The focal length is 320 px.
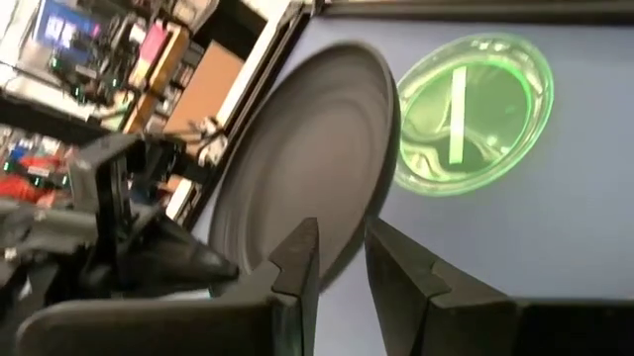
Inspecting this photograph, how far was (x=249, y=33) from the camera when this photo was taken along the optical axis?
227.7 cm

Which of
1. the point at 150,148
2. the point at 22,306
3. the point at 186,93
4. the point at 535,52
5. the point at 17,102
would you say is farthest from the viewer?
the point at 186,93

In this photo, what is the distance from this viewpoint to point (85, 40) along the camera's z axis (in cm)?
255.5

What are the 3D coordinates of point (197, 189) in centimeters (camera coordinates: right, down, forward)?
(-23.4, 2.2, 63.5)

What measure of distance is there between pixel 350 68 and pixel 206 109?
1585 millimetres

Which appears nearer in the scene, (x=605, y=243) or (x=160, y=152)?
(x=605, y=243)

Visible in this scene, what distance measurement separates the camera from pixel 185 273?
22.0 cm

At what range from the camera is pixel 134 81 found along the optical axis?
1.717m

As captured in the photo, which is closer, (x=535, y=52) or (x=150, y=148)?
(x=535, y=52)

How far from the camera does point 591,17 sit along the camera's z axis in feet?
0.770

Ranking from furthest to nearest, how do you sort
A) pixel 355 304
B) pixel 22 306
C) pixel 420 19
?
pixel 420 19, pixel 355 304, pixel 22 306

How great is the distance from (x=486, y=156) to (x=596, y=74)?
88 mm

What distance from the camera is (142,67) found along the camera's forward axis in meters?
1.710

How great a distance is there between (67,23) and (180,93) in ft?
5.350

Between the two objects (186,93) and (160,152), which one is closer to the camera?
(160,152)

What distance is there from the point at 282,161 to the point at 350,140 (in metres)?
0.075

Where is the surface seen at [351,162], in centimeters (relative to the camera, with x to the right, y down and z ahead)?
(2.0, -0.9, 18.6)

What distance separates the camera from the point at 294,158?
24.0 cm

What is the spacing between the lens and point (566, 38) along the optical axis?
24.6cm

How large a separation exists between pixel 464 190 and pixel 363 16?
0.310 m

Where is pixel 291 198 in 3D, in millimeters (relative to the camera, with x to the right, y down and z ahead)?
(-17, 14, 226)

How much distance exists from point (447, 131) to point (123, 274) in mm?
284

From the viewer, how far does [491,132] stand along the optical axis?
0.864ft
